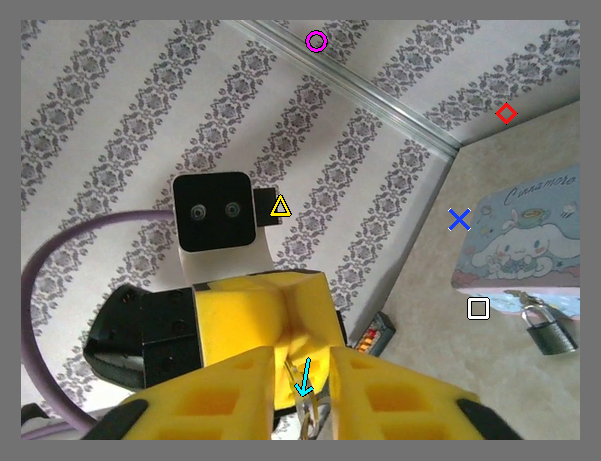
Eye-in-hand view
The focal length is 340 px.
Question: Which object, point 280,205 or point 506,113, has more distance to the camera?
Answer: point 280,205

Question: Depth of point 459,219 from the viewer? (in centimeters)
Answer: 60.7 centimetres

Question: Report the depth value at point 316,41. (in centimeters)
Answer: 68.5 centimetres

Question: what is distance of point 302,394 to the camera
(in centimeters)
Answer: 10.0 centimetres

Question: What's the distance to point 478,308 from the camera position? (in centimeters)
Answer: 45.6 centimetres

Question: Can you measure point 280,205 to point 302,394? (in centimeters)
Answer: 64.8 centimetres

